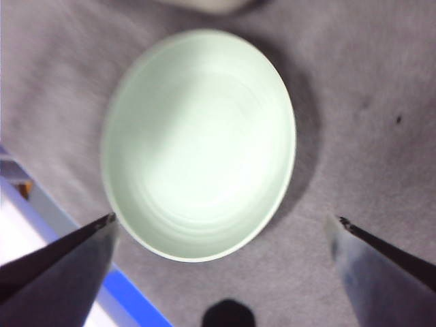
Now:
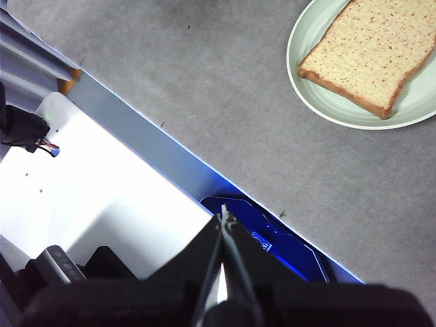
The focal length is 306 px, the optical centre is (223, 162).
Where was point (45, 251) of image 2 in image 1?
out of view
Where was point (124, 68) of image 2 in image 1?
[43, 152]
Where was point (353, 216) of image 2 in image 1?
out of view
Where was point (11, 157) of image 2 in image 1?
out of view
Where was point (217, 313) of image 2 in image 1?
on the gripper
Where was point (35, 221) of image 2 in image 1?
out of view
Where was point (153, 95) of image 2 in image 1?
[75, 190]
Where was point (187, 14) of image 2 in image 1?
[99, 77]
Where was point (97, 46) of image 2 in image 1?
[16, 121]
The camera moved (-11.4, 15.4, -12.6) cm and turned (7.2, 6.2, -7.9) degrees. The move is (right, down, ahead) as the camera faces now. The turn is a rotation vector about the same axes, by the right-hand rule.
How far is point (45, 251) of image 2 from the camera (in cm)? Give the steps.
In image 1: out of view, so can't triangulate
Depth by eye ≈ 38.3 cm
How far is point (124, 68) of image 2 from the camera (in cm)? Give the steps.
In image 1: (43, 152)
Lens distortion: small
Corrected for the turn = (43, 152) rotated by (-7.2, -6.2, 7.9) degrees = (-4, 162)
Parallax in x = -4 − 124 = -128 px
Pixels from centre = -4 − 223 = -227 px
Depth = (focal length × move right − pixels from centre × move ahead) ÷ parallax = (306 × (-11.4) − (-227) × (-12.6)) ÷ (-128) = (-3488.4 − 2860.2) ÷ (-128) = -6348.6 ÷ (-128) = 49.6 cm
